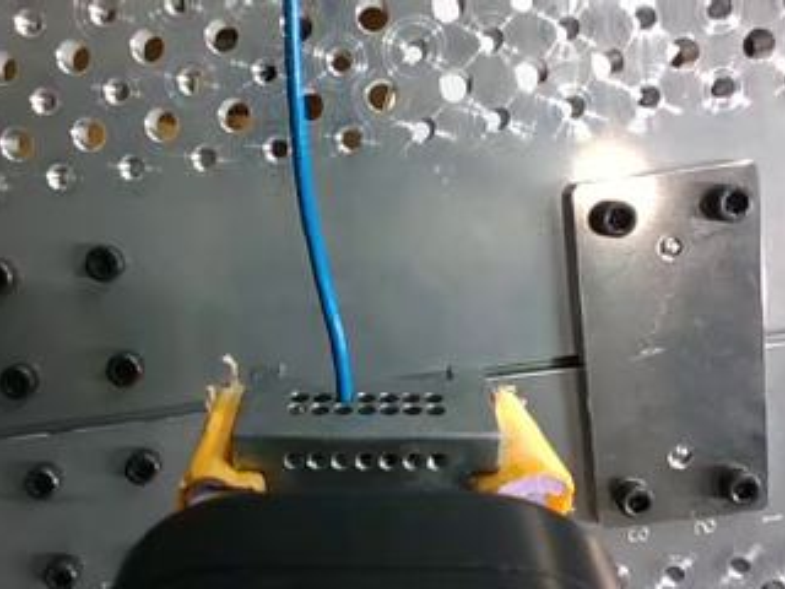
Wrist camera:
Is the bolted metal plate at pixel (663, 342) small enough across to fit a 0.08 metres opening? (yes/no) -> yes
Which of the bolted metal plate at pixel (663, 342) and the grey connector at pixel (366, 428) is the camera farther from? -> the bolted metal plate
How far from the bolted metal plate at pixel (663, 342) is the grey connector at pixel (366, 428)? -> approximately 0.129 metres
